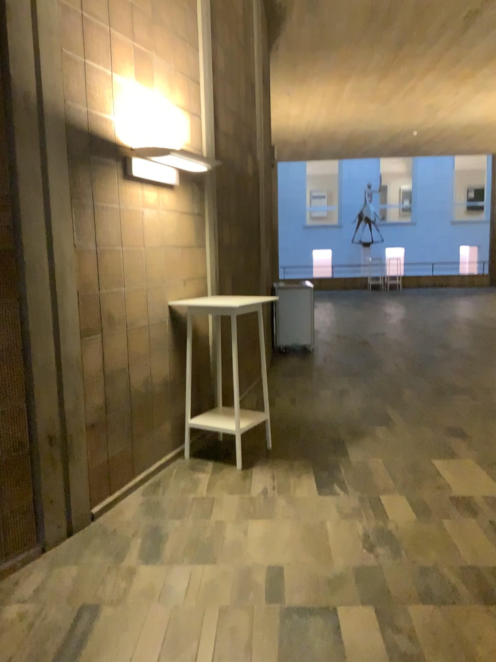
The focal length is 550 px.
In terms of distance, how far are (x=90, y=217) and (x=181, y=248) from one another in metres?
1.07

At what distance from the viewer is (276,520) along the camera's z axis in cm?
308

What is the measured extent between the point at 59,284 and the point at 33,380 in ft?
1.66

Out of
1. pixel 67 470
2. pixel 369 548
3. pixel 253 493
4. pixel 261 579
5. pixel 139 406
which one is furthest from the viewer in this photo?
pixel 139 406

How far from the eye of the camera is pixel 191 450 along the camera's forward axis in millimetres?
4176

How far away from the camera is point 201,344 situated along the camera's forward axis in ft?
14.1

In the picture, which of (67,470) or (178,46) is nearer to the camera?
(67,470)

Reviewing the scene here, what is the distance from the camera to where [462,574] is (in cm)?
254

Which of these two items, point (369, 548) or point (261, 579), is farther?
point (369, 548)

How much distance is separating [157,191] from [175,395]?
147 centimetres

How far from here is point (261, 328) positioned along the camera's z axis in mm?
4348

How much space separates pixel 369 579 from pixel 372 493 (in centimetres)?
87

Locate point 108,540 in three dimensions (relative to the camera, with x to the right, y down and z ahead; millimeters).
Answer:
(-730, 1141, 2908)

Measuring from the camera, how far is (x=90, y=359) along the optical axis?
3.16 m

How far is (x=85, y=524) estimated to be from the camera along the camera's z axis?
307 cm

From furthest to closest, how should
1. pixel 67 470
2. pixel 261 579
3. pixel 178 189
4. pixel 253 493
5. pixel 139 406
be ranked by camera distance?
1. pixel 178 189
2. pixel 139 406
3. pixel 253 493
4. pixel 67 470
5. pixel 261 579

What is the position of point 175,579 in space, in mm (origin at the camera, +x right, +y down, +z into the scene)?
(-331, 1184, 2559)

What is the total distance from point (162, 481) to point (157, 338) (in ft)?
3.13

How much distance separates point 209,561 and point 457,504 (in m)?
1.50

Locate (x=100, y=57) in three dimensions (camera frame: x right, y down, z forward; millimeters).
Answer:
(-832, -1517, 3139)

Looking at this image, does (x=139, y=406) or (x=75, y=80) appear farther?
(x=139, y=406)

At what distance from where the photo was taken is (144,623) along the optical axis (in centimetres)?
226

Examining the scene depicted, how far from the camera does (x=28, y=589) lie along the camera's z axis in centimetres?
250
